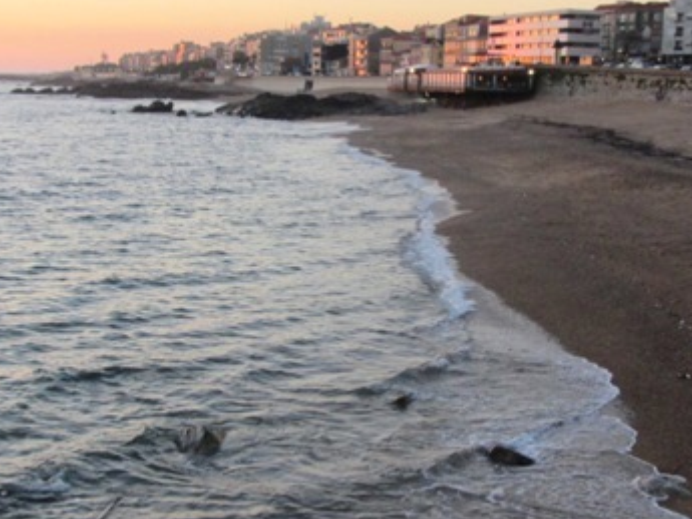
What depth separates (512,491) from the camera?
9.26 m

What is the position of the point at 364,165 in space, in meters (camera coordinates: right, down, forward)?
(0.81, -4.16, 45.68)

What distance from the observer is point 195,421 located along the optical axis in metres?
11.4

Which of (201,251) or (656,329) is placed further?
(201,251)

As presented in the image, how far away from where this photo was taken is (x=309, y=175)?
4189 cm

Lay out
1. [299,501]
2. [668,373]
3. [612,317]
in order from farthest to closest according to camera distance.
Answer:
1. [612,317]
2. [668,373]
3. [299,501]

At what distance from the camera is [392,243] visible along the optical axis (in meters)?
23.4

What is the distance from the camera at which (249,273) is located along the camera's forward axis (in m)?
20.4

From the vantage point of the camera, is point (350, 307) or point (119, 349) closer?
point (119, 349)

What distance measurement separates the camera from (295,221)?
28164 mm

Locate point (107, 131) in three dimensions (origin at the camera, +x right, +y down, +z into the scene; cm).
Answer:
(-1715, -924, 7532)

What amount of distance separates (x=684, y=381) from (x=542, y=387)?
166 centimetres

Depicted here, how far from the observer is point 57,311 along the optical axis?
16863mm

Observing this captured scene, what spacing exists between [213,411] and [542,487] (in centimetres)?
412

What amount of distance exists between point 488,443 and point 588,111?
205ft

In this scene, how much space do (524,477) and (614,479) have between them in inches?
32.6

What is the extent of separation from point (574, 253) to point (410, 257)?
3.52 metres

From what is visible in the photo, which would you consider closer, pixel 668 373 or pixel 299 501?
pixel 299 501

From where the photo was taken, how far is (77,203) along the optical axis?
32099 millimetres

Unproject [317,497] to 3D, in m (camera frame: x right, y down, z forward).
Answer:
(-0.25, 2.13, 9.23)

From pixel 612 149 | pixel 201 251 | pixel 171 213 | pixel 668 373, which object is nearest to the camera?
pixel 668 373

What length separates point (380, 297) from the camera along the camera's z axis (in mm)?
17738

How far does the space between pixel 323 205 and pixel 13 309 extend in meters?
15.5
